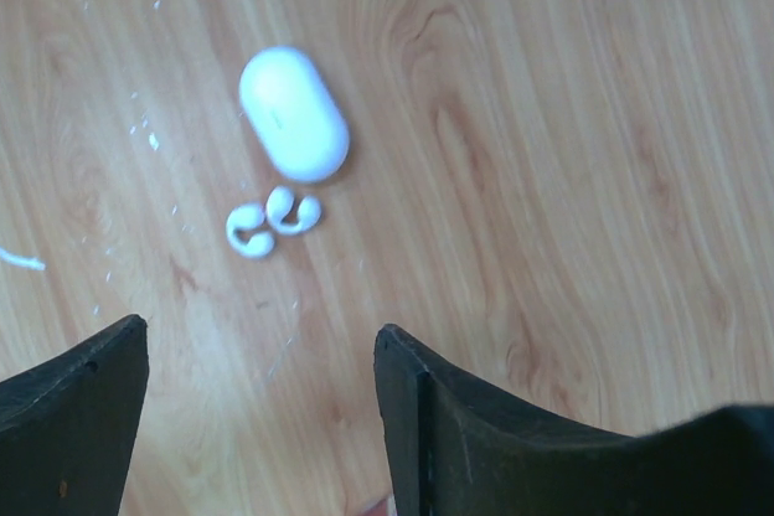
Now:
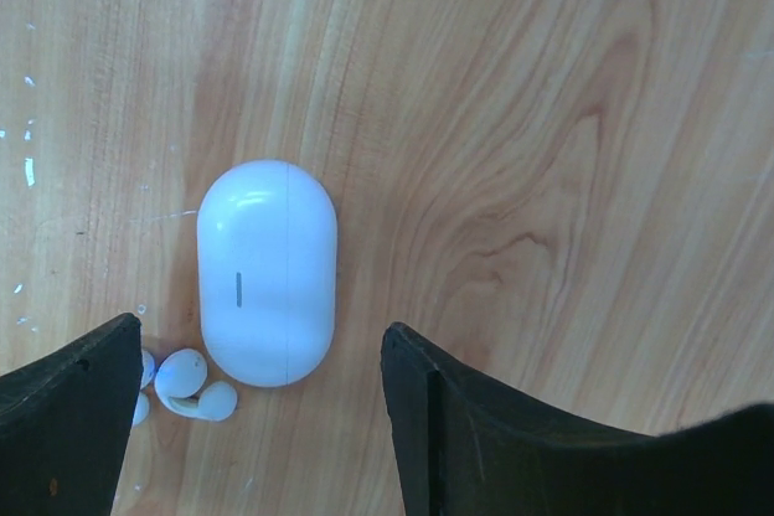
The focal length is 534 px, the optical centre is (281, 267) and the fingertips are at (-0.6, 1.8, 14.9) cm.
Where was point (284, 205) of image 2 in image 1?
[279, 63]
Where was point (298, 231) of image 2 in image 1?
[295, 78]
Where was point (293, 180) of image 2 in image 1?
[280, 54]
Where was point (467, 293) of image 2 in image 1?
[420, 67]
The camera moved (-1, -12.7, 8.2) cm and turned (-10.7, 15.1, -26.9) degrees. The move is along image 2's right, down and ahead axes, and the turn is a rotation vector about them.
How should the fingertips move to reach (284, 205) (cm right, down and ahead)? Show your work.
Match in image 1: (279, 63)
Lens distortion: small
Without the rotation = (279, 63) rotated by (10.7, -15.1, 26.9) degrees = (263, -72)
Parallax in y = -72 - 205 = -277 px
Pixels from centre = -72 - 267 = -339 px
Depth = (focal length · move down - pixels from centre · move ahead) / parallax = (534 · (-12.7) - (-339) · 8.2) / (-277) = (-6781.8 - (-2779.8)) / (-277) = -4002 / (-277) = 14.4 cm
Right of the camera = (x - centre x) · depth / focal length = (284 - 281) · 14.4 / 534 = 0.1 cm
Down from the camera = (y - centre y) · depth / focal length = (205 - 267) · 14.4 / 534 = -1.7 cm
Offset = (right, down, depth) - fingertips = (0.1, -1.7, 14.4) - (-0.6, 1.8, 14.9) = (0.7, -3.5, -0.5) cm
If I closed now, would that point be between the fingertips? no
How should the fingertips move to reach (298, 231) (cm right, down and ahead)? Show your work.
Match in image 1: (295, 78)
Lens distortion: small
Without the rotation = (295, 78) rotated by (10.7, -15.1, 26.9) degrees = (270, -46)
Parallax in y = -46 - 231 = -277 px
Pixels from centre = -46 - 267 = -313 px
Depth = (focal length · move down - pixels from centre · move ahead) / parallax = (534 · (-12.7) - (-313) · 8.2) / (-277) = (-6781.8 - (-2566.6)) / (-277) = -4215.2 / (-277) = 15.2 cm
Right of the camera = (x - centre x) · depth / focal length = (298 - 281) · 15.2 / 534 = 0.5 cm
Down from the camera = (y - centre y) · depth / focal length = (231 - 267) · 15.2 / 534 = -1.0 cm
Offset = (right, down, depth) - fingertips = (0.5, -1.0, 15.2) - (-0.6, 1.8, 14.9) = (1.1, -2.8, 0.3) cm
If I closed now, would that point be between the fingertips? no
